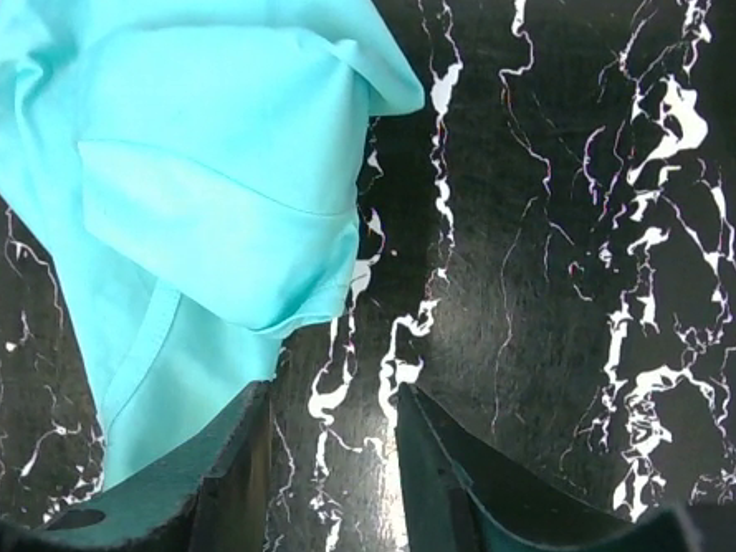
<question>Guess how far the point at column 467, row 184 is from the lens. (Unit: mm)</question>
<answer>about 357 mm</answer>
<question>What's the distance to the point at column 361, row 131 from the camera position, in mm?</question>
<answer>about 280 mm</answer>
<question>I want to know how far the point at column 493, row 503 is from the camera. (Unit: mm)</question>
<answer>about 80 mm</answer>
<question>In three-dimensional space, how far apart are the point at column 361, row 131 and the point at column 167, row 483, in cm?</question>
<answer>about 21.5 cm</answer>
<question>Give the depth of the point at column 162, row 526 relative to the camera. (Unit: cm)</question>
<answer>about 6.9 cm</answer>
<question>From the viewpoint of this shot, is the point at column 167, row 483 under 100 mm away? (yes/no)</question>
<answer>yes</answer>
